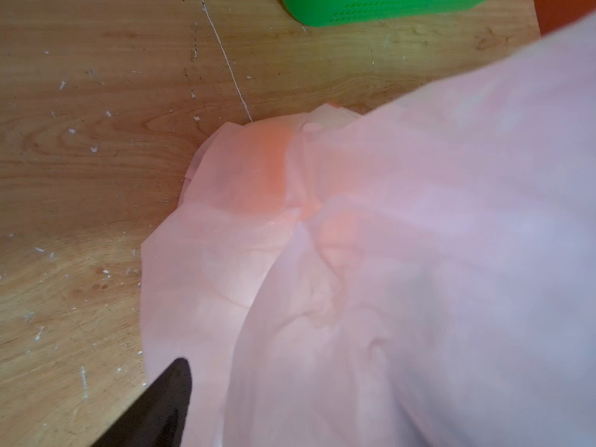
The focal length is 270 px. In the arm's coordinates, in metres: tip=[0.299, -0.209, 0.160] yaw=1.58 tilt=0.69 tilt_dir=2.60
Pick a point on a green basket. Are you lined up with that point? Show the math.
Green basket: at (319, 9)
Where the gripper would land, going straight down: (219, 304)
Error right in the picture ≈ 0.077 m
Error up in the picture ≈ 0.247 m
Picture right, in the arm's axes = (cos(yaw), sin(yaw)) = (cos(1.58), sin(1.58)) = (-0.009, 1.000)
Picture up, in the arm's axes = (-sin(yaw), cos(yaw)) = (-1.000, -0.009)
Move = error right × picture right + error up × picture up = 0.077 × (-0.009, 1.000) + 0.247 × (-1.000, -0.009) = (-0.248, 0.075) m
Target = tip + move = (0.299, -0.209) + (-0.248, 0.075) = (0.051, -0.134) m
Length of the move = √((-0.248)² + 0.075²) = 0.259 m
Lined up (within 0.02 m)? 0.259 ≥ 0.02, so no
